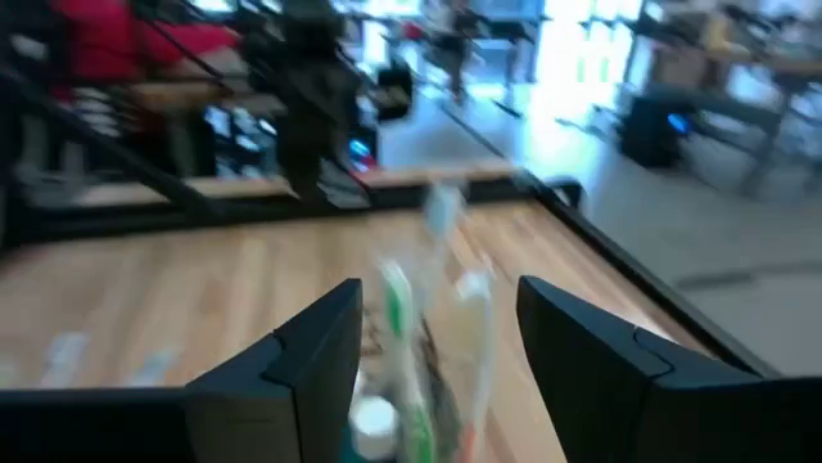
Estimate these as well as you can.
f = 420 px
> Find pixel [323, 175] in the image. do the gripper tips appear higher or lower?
In the image, the gripper tips appear lower than pixel [323, 175].
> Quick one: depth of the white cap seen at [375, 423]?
21.1 centimetres from the camera.
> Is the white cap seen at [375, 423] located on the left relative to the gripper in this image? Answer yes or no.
yes
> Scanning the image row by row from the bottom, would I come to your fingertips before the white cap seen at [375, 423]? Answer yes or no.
No.
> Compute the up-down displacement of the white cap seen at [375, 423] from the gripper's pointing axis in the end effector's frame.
Roughly 11.1 centimetres down.
